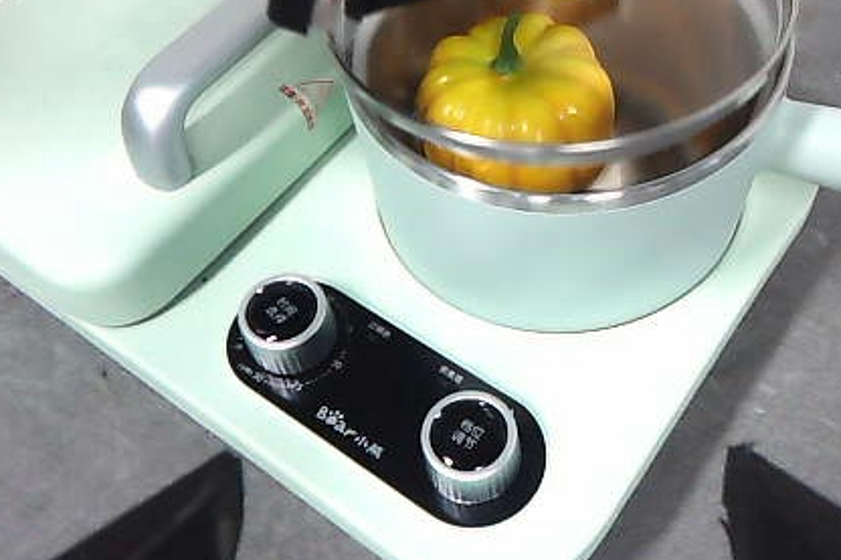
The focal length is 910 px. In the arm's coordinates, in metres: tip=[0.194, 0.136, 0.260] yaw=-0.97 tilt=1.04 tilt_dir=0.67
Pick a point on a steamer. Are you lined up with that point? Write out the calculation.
Steamer: pixel (565, 267)
Going straight down, the gripper lands: below the picture
Gap right in the picture ≈ 0.015 m
Gap up in the picture ≈ 0.138 m
Picture right, in the arm's axes = (cos(yaw), sin(yaw)) = (cos(-0.97), sin(-0.97)) = (0.565, -0.825)
Picture up, in the arm's axes = (-sin(yaw), cos(yaw)) = (0.825, 0.565)
Move = gap right × picture right + gap up × picture up = 0.015 × (0.565, -0.825) + 0.138 × (0.825, 0.565) = (0.122, 0.066) m
Goal = tip + move = (0.194, 0.136) + (0.122, 0.066) = (0.316, 0.202) m
Distance to move = √(0.122² + 0.066²) = 0.139 m
Lined up (within 0.02 m)? 0.139 ≥ 0.02, so no
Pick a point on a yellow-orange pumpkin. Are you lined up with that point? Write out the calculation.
Yellow-orange pumpkin: pixel (518, 96)
Going straight down, the gripper lands: below the picture
Gap right in the picture ≈ 0.001 m
Gap up in the picture ≈ 0.212 m
Picture right, in the arm's axes = (cos(yaw), sin(yaw)) = (cos(-0.97), sin(-0.97)) = (0.565, -0.825)
Picture up, in the arm's axes = (-sin(yaw), cos(yaw)) = (0.825, 0.565)
Move = gap right × picture right + gap up × picture up = 0.001 × (0.565, -0.825) + 0.212 × (0.825, 0.565) = (0.175, 0.119) m
Goal = tip + move = (0.194, 0.136) + (0.175, 0.119) = (0.369, 0.255) m
Distance to move = √(0.175² + 0.119²) = 0.212 m
Lined up (within 0.02 m)? 0.212 ≥ 0.02, so no
